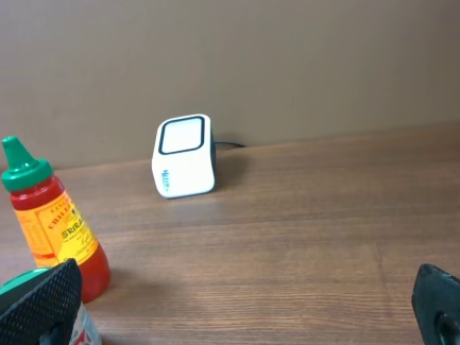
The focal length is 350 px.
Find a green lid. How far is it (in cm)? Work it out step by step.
Location: (30, 170)
Edge pixels: (7, 136), (32, 185)
Apparent span = √((32 - 7)² + (185 - 136)²) = 55 px
True span ≈ 4.6 cm
Depth = focal length · true span / apparent span = 350 · 4.6 / 55 = 29.3 cm
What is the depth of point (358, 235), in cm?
37.7
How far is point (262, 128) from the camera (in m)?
0.632
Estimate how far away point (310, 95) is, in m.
0.594
